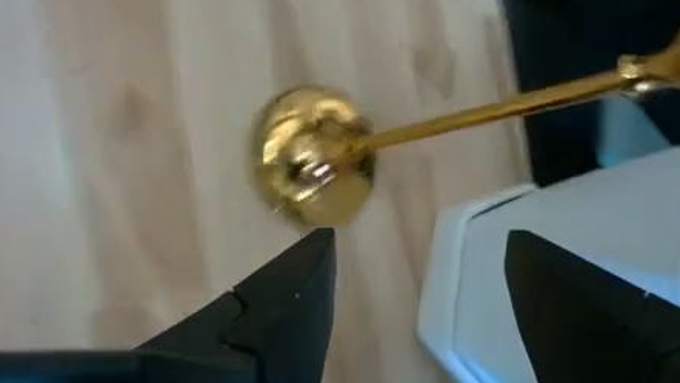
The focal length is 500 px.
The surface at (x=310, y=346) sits 8.3 cm from the camera.
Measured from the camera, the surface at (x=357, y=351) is 24.0 cm away.
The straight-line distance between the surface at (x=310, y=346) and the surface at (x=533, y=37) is 33.4 cm.
